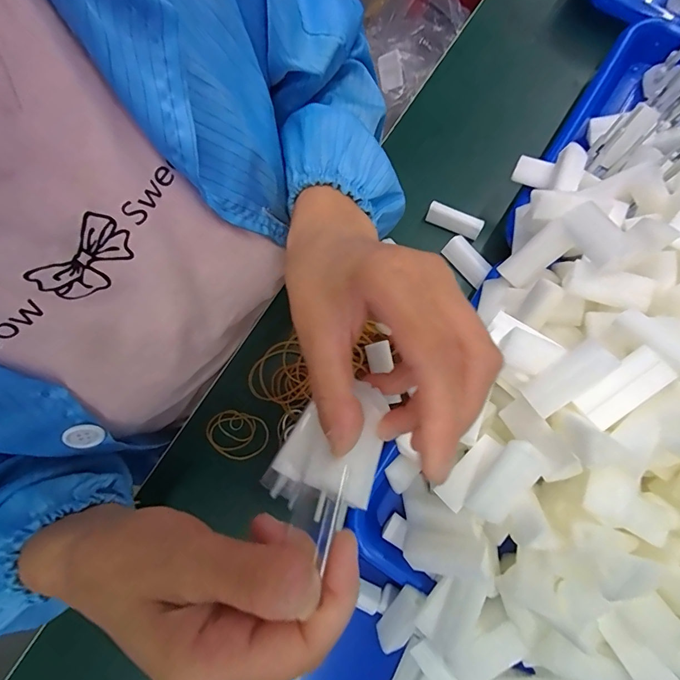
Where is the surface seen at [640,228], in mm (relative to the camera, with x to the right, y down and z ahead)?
(162, -60, 214)

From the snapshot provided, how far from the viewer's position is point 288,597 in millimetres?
139

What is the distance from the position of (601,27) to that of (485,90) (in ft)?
0.35

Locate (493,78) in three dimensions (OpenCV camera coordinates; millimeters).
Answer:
(154, -262, 402)

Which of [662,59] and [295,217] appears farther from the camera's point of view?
[662,59]

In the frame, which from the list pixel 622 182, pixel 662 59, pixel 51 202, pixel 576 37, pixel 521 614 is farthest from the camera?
pixel 576 37

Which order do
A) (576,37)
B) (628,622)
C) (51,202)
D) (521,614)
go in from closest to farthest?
(51,202), (628,622), (521,614), (576,37)

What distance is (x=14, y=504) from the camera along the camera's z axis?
0.21 metres

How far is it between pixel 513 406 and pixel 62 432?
0.25 metres

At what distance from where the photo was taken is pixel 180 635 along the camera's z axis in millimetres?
142

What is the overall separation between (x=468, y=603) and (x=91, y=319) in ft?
0.80

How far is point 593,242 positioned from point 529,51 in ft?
0.90

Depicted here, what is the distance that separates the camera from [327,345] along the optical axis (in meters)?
0.18

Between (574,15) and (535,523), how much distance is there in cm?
46.2

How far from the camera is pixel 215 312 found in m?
0.24

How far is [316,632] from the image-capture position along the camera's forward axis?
0.465ft

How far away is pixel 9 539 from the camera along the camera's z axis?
193 mm

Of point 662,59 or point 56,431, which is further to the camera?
point 662,59

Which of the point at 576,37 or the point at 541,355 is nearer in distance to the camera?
the point at 541,355

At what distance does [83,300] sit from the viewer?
0.628ft

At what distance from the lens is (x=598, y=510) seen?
18.8 centimetres

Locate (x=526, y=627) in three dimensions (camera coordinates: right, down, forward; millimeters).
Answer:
(106, 163, 224)

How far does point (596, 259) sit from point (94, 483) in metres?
0.32
